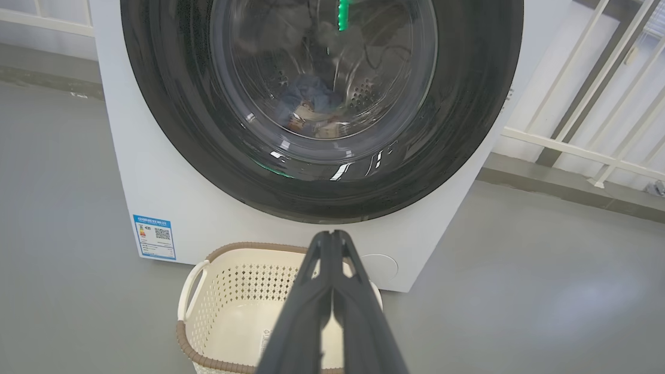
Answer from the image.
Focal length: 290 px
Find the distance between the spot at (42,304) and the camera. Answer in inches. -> 18.1 inches
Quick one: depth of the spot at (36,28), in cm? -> 94.1 centimetres
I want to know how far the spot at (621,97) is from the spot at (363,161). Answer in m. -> 1.434 metres
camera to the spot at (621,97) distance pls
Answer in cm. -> 116.4 centimetres
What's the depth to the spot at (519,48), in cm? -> 32.0 centimetres
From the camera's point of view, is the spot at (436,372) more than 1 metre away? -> no
